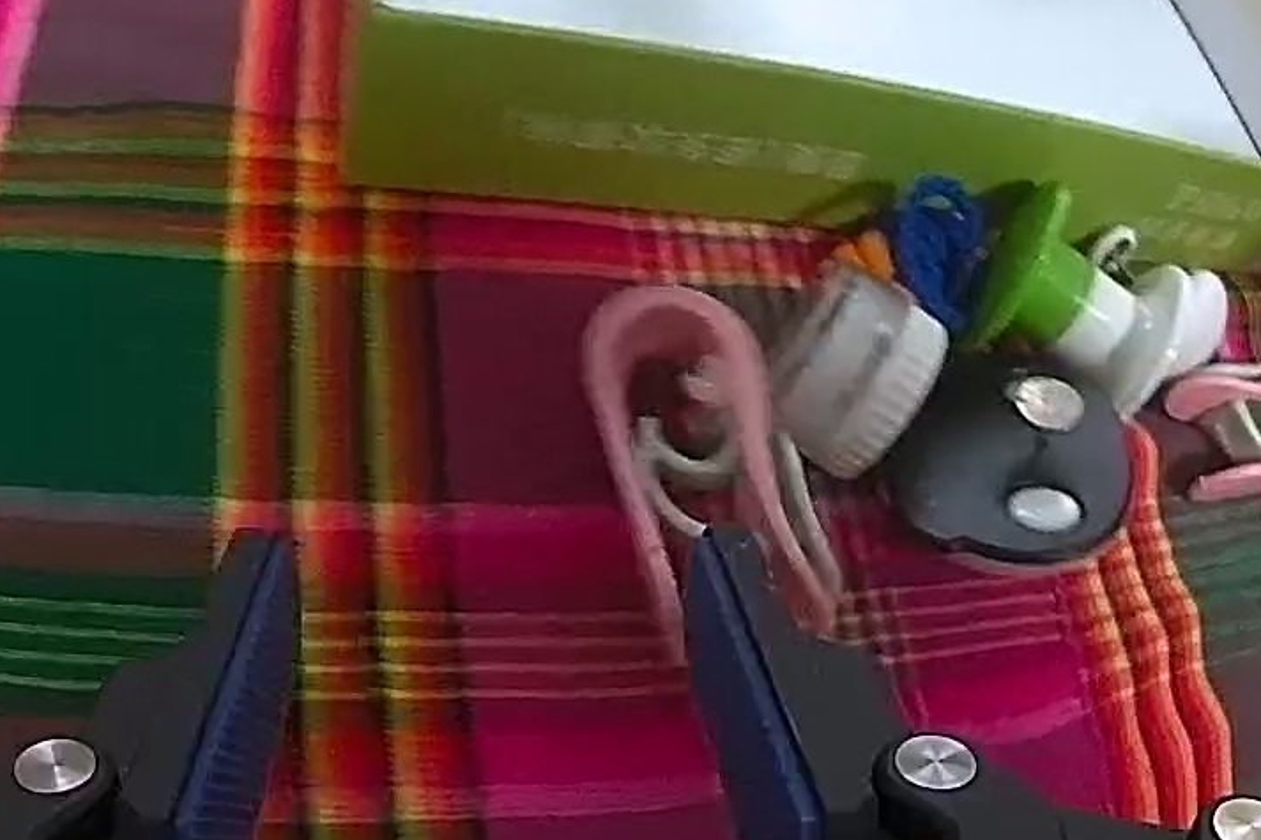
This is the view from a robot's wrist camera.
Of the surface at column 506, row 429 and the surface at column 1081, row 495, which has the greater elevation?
It's the surface at column 1081, row 495.

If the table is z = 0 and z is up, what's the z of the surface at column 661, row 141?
It's 18 mm up.

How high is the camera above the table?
It's 130 mm up.

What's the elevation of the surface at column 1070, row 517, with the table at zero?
It's 22 mm up.

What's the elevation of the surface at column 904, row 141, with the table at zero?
It's 27 mm up.

